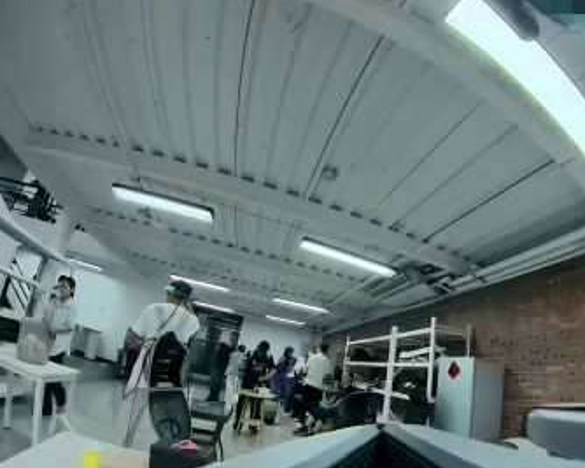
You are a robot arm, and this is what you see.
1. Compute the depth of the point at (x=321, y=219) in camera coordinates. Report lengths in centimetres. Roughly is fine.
roughly 281 centimetres
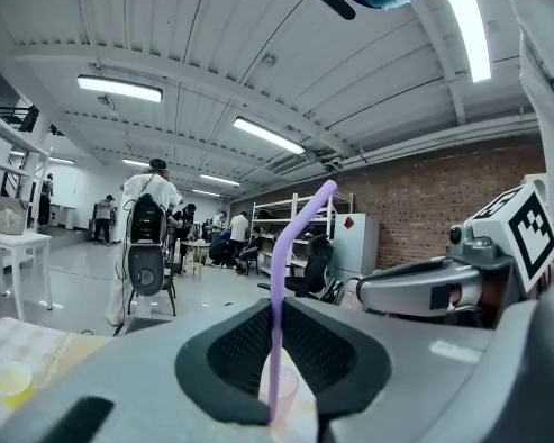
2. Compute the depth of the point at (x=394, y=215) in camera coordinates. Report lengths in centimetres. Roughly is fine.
roughly 238 centimetres
